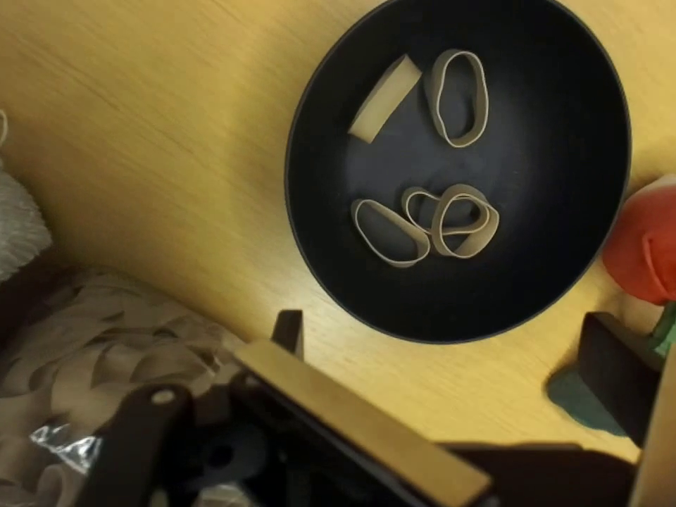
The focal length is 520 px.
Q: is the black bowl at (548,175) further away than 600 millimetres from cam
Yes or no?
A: no
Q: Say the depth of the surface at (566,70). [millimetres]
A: roughly 265 millimetres
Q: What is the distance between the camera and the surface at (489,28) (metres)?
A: roughly 0.262 metres
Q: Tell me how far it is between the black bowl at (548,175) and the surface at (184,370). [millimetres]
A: roughly 229 millimetres
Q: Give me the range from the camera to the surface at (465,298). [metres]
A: roughly 0.307 metres
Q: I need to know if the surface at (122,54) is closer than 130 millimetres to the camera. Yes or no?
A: no
